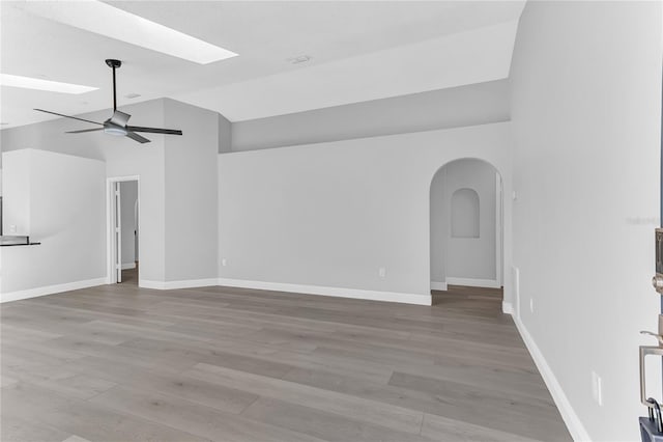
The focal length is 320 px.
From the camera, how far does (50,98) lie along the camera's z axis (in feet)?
19.3

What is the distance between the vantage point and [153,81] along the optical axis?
5.05 meters

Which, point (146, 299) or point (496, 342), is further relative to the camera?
point (146, 299)

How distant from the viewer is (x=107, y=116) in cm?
649

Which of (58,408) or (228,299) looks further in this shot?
(228,299)

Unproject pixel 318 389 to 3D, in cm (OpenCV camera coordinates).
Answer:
(-9, 123, 236)

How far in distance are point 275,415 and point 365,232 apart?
11.2 feet

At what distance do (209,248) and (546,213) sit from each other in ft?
18.3

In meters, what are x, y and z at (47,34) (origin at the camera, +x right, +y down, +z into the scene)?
(-3.21, -2.10, 3.65)

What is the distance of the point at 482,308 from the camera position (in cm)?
456

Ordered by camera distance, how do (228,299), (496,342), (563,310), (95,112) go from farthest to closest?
(95,112)
(228,299)
(496,342)
(563,310)

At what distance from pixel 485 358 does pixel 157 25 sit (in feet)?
16.7

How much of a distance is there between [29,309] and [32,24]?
3767 mm

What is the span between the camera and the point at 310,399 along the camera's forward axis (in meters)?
2.22

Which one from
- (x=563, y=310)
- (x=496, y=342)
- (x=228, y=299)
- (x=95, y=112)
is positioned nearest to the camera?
(x=563, y=310)

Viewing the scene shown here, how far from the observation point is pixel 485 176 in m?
6.15

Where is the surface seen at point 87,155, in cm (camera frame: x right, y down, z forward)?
(-510, -138, 677)

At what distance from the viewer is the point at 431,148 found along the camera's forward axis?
15.7 feet

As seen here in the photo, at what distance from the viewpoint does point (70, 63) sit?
4.38m

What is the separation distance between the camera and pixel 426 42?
13.1 ft

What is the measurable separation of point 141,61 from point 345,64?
2761mm

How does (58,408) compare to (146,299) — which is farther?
(146,299)

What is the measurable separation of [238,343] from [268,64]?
3.66 metres
